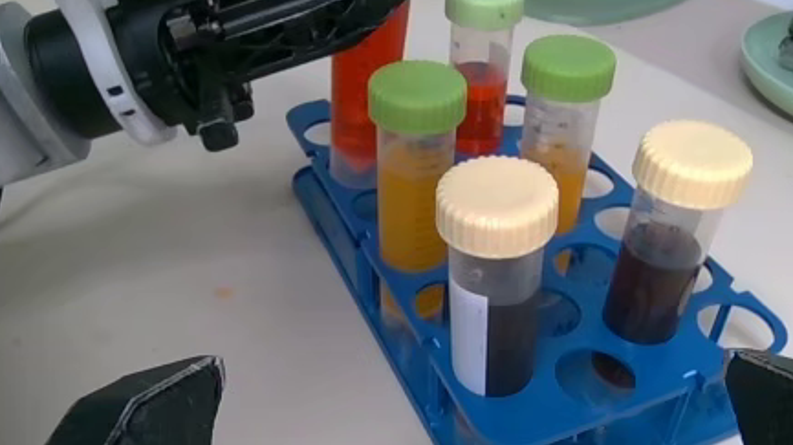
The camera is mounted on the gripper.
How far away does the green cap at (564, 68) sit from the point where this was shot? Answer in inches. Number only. 10.1
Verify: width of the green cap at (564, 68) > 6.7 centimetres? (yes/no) No.
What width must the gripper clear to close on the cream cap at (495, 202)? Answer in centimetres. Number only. 3.2
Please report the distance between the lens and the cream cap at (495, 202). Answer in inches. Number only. 7.7
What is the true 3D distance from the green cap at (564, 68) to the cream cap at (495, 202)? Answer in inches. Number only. 3.6
